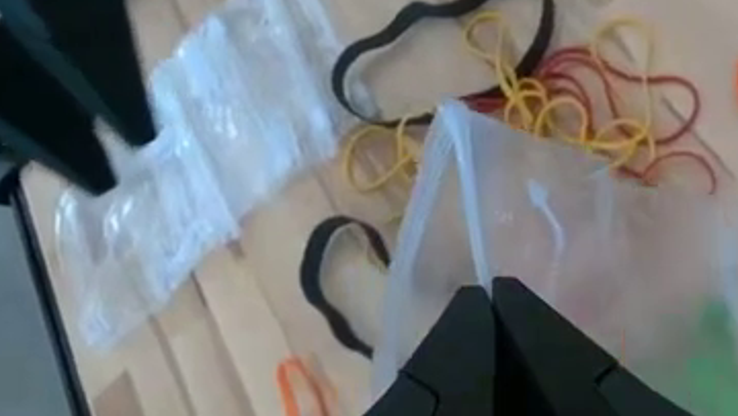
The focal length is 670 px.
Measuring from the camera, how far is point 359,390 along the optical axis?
384mm

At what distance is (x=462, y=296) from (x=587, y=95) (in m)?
0.274

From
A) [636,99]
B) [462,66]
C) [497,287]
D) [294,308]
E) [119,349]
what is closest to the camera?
[497,287]

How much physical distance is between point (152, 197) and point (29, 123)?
30.1 cm

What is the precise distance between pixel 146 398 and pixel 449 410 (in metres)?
0.461

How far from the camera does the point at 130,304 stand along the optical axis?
0.508m

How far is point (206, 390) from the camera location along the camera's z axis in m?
0.450

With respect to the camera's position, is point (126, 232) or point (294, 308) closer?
point (294, 308)

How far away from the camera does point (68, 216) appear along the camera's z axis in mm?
571

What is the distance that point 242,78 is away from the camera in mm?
484

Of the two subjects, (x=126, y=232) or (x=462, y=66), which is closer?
(x=462, y=66)

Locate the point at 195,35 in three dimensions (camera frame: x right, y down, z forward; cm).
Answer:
(-13.2, -13.2, 52.3)

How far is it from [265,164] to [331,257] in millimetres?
87

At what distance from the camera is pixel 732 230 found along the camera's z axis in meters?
0.290

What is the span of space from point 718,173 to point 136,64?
0.252 metres

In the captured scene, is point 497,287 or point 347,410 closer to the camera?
point 497,287

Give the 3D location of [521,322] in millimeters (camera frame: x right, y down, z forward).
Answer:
(20, 15, 85)

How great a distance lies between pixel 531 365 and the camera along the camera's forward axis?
0.242ft

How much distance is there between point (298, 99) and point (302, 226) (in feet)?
0.285

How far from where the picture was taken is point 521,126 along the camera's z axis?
35.6 centimetres

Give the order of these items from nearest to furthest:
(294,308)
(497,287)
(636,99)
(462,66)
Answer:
(497,287) < (636,99) < (462,66) < (294,308)

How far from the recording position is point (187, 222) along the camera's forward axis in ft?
1.601

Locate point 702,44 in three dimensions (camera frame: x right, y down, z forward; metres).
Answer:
(0.163, -0.080, 0.312)
